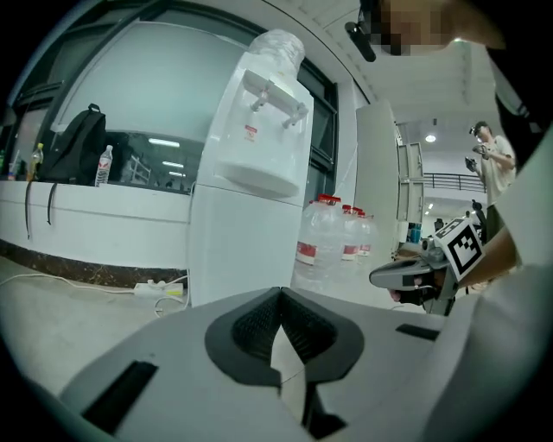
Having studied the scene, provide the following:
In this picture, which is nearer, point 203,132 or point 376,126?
point 203,132

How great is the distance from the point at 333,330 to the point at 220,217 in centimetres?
25.9

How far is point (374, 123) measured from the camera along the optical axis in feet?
3.342

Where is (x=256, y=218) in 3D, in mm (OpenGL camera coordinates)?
(-50, 5, -307)

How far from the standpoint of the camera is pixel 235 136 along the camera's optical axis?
0.904 ft

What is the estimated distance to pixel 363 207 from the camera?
1.134 metres

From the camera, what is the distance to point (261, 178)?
276mm

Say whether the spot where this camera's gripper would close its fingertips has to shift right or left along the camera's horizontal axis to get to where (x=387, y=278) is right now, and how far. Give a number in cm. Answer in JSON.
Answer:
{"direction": "right", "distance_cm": 17.6}

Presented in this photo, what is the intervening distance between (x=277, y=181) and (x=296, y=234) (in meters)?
0.176

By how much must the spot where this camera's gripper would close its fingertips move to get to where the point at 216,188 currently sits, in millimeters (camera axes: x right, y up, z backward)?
(-131, 118, -135)

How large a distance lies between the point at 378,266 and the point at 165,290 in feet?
4.756

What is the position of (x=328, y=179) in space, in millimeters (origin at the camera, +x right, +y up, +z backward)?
(608, 487, -1454)

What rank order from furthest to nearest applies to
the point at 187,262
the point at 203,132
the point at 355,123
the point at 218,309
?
the point at 355,123 → the point at 203,132 → the point at 187,262 → the point at 218,309

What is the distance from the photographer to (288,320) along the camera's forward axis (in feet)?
0.300

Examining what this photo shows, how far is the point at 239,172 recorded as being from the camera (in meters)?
0.250

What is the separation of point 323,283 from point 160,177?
1093mm

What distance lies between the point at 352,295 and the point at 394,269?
56.4 centimetres

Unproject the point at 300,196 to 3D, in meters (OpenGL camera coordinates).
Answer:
(0.069, 0.074, -0.386)

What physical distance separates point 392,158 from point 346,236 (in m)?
0.950

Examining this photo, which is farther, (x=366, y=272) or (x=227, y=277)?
(x=366, y=272)

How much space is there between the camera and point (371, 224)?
3.075ft

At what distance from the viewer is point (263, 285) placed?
1.121ft

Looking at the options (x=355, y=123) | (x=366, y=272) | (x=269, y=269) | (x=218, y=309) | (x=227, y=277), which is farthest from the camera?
(x=355, y=123)

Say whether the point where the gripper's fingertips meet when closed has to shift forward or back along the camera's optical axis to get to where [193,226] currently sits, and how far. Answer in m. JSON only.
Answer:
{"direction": "forward", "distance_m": 0.118}

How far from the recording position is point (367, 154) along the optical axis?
1109 mm

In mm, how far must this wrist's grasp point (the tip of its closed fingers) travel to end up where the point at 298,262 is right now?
551
